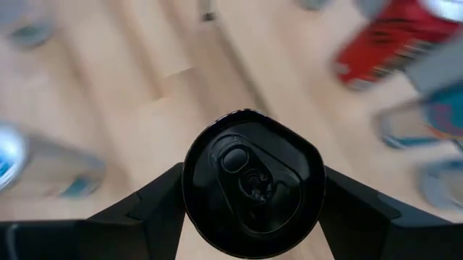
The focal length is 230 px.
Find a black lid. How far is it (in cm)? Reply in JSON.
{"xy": [253, 176], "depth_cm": 8.8}
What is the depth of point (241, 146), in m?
0.090
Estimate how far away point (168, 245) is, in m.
0.076
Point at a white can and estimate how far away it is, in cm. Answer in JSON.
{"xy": [47, 170], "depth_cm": 17.5}
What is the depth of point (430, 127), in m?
0.221
